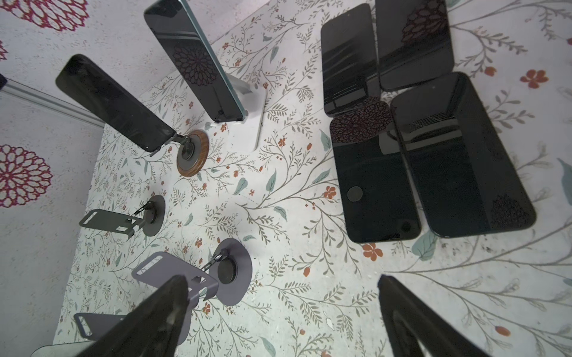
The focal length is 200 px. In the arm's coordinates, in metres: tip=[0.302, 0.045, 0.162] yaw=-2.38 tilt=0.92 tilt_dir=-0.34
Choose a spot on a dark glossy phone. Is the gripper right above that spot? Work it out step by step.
Dark glossy phone: pixel (475, 200)
Spot straight below the gripper: (353, 261)
Gap right in the image ≈ 0.113 m
Gap up in the image ≈ 0.051 m
Image right, in the arm's axes = (cos(yaw), sin(yaw)) = (cos(-2.38), sin(-2.38)) = (-0.724, -0.690)
Image up, in the arm's axes = (-sin(yaw), cos(yaw)) = (0.690, -0.724)
Move = gap right × image right + gap up × image up = 0.113 × (-0.724, -0.690) + 0.051 × (0.690, -0.724) = (-0.047, -0.115) m
Target = tip + move = (0.302, 0.045) + (-0.047, -0.115) = (0.255, -0.070) m
Distance to move = √((-0.047)² + (-0.115)²) = 0.124 m
Lined up (within 0.02 m)? 0.124 ≥ 0.02, so no
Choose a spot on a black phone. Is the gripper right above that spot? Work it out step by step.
Black phone: pixel (412, 23)
Spot straight below the gripper: (353, 261)
Gap right in the image ≈ 0.101 m
Gap up in the image ≈ 0.252 m
Image right, in the arm's axes = (cos(yaw), sin(yaw)) = (cos(-2.38), sin(-2.38)) = (-0.724, -0.690)
Image up, in the arm's axes = (-sin(yaw), cos(yaw)) = (0.690, -0.724)
Move = gap right × image right + gap up × image up = 0.101 × (-0.724, -0.690) + 0.252 × (0.690, -0.724) = (0.101, -0.252) m
Target = tip + move = (0.302, 0.045) + (0.101, -0.252) = (0.403, -0.207) m
Distance to move = √(0.101² + (-0.252)²) = 0.271 m
Lined up (within 0.02 m)? 0.271 ≥ 0.02, so no
